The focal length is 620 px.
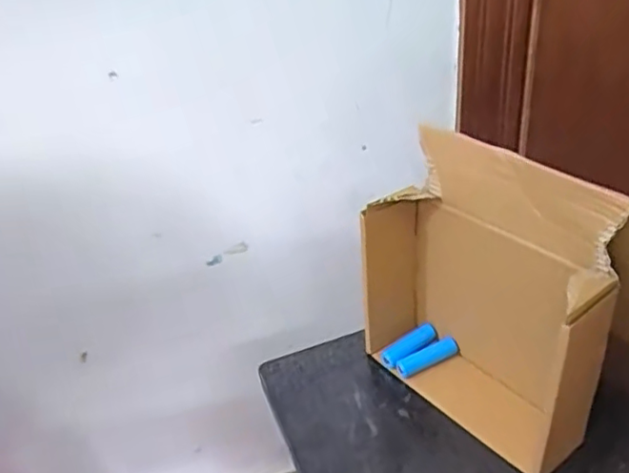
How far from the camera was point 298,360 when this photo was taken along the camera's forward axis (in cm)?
50.0

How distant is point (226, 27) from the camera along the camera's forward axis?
1.426 ft

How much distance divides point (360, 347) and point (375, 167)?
422 millimetres

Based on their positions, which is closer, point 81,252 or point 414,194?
point 414,194

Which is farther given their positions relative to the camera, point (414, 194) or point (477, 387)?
point (477, 387)

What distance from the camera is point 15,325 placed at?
693mm

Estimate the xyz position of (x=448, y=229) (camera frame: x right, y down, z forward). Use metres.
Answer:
(0.098, -0.005, 0.454)

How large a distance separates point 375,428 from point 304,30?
348 mm

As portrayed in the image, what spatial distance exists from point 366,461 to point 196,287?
0.382 m

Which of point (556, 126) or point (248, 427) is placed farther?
point (248, 427)

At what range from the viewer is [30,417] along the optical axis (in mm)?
751

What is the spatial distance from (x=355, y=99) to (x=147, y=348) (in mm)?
397

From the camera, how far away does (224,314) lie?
0.772 m

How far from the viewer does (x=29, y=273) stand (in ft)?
2.180

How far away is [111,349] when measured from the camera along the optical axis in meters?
0.754

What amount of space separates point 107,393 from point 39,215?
262 mm

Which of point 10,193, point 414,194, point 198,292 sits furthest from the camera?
point 198,292

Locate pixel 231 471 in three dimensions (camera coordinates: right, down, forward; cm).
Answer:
(-11.7, 32.9, 87.3)

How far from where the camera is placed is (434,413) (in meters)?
0.444

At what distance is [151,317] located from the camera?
756 millimetres

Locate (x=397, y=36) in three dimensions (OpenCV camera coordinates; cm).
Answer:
(9.5, -22.7, 70.8)

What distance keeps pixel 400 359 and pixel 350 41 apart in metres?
0.342

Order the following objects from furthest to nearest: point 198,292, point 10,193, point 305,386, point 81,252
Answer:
point 198,292
point 81,252
point 10,193
point 305,386
